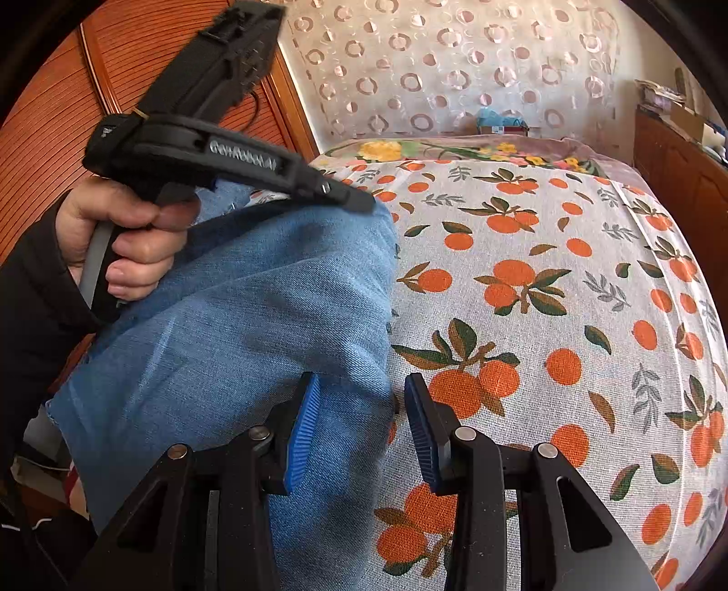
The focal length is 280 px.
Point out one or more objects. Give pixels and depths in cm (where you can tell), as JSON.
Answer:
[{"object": "blue denim pants", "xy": [250, 309], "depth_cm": 13.8}, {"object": "orange-print bedspread", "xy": [546, 296], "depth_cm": 13.8}, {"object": "ribbed wooden panel", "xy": [54, 136]}]

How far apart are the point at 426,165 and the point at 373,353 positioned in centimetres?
25.1

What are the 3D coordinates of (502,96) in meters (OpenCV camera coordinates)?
(0.885, -1.342, 1.237)

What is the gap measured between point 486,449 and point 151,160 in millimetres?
164

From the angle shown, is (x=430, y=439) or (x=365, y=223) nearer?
(x=430, y=439)

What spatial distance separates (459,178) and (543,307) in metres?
0.17

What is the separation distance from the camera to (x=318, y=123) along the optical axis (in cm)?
183.8

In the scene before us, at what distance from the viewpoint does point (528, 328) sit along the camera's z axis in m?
0.13

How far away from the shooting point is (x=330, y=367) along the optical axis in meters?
0.12

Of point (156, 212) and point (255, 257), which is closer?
point (156, 212)

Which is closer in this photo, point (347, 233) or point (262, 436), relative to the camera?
point (262, 436)

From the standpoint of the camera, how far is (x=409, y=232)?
209mm

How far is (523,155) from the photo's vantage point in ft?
2.70

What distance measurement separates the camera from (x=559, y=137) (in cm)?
122.0

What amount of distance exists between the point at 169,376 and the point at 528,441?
17.5cm

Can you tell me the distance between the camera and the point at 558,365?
4.29 inches

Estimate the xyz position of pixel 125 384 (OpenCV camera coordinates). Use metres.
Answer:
(-0.141, 0.045, 0.122)

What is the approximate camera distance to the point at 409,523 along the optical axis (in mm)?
85
